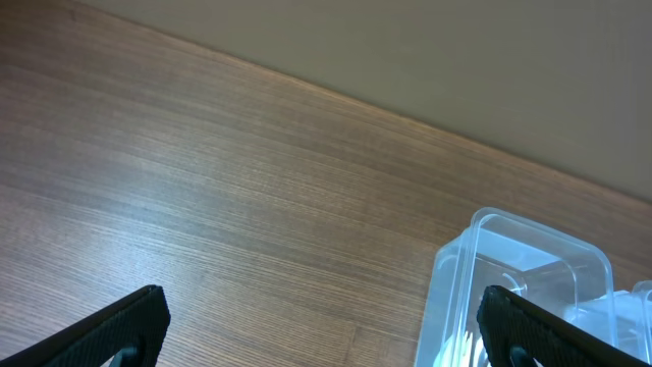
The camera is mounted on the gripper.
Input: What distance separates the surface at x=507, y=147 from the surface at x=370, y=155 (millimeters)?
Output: I get 201 mm.
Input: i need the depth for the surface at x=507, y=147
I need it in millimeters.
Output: Roughly 463 mm from the viewpoint.
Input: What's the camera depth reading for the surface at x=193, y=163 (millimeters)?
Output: The camera is 395 mm from the surface at x=193, y=163.
